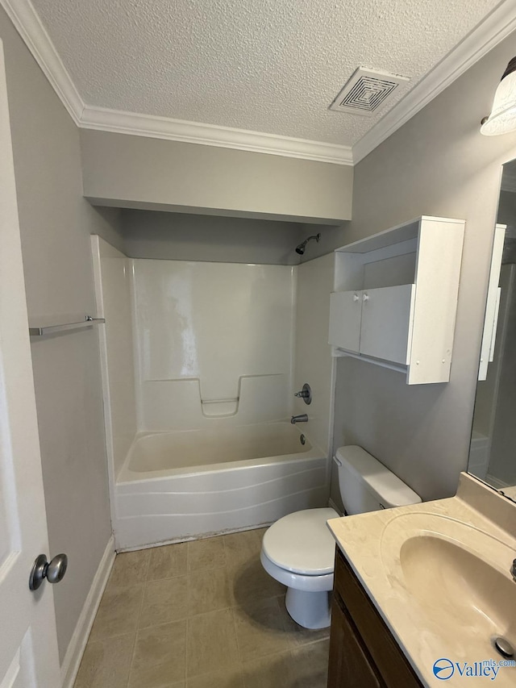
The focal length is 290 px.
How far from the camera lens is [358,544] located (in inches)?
34.8

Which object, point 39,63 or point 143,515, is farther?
point 143,515

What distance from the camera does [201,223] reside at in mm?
2521

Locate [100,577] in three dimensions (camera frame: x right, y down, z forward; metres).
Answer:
(-0.87, 1.29, 1.61)

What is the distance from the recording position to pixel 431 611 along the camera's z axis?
784mm

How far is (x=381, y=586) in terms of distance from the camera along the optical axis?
0.75m

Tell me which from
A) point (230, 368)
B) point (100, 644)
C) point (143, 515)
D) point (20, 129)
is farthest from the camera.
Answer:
point (230, 368)

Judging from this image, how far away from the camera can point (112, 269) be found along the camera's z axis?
76.2 inches

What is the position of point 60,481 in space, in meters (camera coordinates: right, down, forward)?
(-0.80, 0.56, 1.19)

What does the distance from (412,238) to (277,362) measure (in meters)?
1.74

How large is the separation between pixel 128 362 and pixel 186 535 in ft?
4.36

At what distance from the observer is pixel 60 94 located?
1.21 metres

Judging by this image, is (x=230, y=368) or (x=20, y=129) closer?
(x=20, y=129)

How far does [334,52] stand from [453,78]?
1.53 ft

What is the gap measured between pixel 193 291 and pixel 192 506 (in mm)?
1692

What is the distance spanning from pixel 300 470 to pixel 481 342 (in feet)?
4.91

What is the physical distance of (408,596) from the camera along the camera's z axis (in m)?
0.73

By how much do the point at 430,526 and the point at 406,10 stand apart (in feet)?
5.36

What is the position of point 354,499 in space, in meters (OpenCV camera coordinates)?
(0.51, 0.83, 1.56)

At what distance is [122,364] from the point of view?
2.15 m

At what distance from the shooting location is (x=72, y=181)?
1.35 m

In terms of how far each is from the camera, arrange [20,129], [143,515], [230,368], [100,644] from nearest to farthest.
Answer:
[20,129], [100,644], [143,515], [230,368]

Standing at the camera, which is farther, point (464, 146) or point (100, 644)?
point (100, 644)
